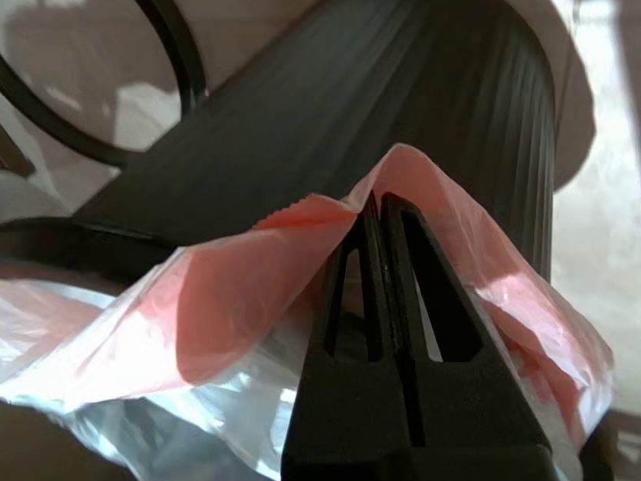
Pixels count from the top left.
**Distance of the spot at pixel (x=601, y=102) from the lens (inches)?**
Roughly 12.3 inches

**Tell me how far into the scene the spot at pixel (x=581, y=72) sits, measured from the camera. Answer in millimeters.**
Roughly 304 millimeters

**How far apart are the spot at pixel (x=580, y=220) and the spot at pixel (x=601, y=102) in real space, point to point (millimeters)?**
Roughly 106 millimeters

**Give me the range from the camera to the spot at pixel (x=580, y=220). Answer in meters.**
Roughly 0.385 meters

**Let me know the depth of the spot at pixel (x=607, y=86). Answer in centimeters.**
Roughly 30.4 centimeters

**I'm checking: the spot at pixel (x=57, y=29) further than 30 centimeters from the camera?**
Yes

